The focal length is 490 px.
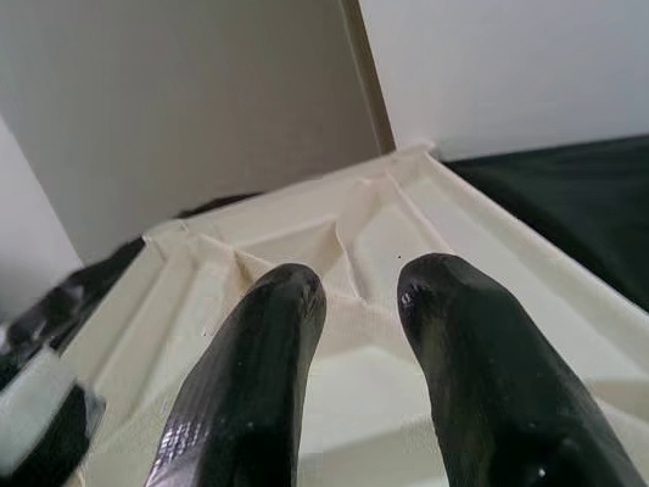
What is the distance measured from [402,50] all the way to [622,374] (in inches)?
17.88

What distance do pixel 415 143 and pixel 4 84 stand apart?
0.86 m

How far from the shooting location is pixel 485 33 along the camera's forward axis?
1.656ft

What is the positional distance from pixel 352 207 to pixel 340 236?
0.197ft

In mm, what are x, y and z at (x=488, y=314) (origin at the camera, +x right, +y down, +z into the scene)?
(24, 11, 73)

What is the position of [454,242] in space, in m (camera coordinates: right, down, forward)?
(0.095, 0.000, 0.359)

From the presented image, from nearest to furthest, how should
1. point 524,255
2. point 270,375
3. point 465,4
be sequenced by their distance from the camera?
point 270,375, point 524,255, point 465,4

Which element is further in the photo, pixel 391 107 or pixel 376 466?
pixel 391 107

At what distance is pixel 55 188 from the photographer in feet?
3.40

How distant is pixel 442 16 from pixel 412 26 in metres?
0.04

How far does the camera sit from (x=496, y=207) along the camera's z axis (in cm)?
36.4

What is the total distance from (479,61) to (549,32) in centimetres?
7.2

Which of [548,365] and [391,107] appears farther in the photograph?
[391,107]

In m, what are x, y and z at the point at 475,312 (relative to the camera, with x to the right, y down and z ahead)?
(0.023, 0.010, 0.074)

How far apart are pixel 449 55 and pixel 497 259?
30.3cm

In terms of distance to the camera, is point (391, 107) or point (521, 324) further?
point (391, 107)

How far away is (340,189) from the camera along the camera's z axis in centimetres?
54.5

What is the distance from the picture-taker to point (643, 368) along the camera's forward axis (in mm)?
203

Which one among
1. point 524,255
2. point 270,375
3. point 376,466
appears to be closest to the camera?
point 270,375

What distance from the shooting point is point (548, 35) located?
47.5cm

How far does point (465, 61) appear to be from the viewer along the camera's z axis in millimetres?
526

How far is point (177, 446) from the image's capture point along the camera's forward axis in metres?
0.06

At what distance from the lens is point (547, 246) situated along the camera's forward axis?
295 mm
